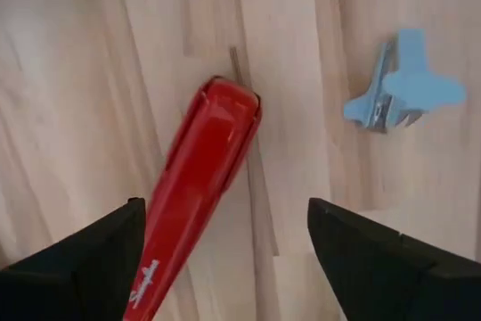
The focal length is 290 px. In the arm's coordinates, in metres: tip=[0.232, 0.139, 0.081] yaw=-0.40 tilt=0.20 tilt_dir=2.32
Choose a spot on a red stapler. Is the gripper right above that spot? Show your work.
Red stapler: pixel (194, 182)
Spot straight below the gripper: (240, 169)
Error right in the image: about -0.026 m
Error up in the image: about -0.006 m
Image right, in the arm's axes = (cos(yaw), sin(yaw)) = (cos(-0.40), sin(-0.40)) = (0.921, -0.389)
Image up, in the arm's axes = (-sin(yaw), cos(yaw)) = (0.389, 0.921)
Move = error right * image right + error up * image up = -0.026 * (0.921, -0.389) + (-0.006) * (0.389, 0.921) = (-0.026, 0.005) m
Goal = tip + move = (0.232, 0.139) + (-0.026, 0.005) = (0.206, 0.144) m
Length of the move = sqrt((-0.026)^2 + 0.005^2) = 0.026 m
Lined up (within 0.02 m)? 0.026 >= 0.02, so no
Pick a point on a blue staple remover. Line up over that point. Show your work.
Blue staple remover: pixel (402, 85)
Spot straight below the gripper: (240, 169)
Error right in the image: about 0.094 m
Error up in the image: about 0.046 m
Image right, in the arm's axes = (cos(yaw), sin(yaw)) = (cos(-0.40), sin(-0.40)) = (0.921, -0.389)
Image up, in the arm's axes = (-sin(yaw), cos(yaw)) = (0.389, 0.921)
Move = error right * image right + error up * image up = 0.094 * (0.921, -0.389) + 0.046 * (0.389, 0.921) = (0.104, 0.006) m
Goal = tip + move = (0.232, 0.139) + (0.104, 0.006) = (0.336, 0.145) m
Length of the move = sqrt(0.104^2 + 0.006^2) = 0.104 m
Already lined up (within 0.02 m)? 0.104 >= 0.02, so no
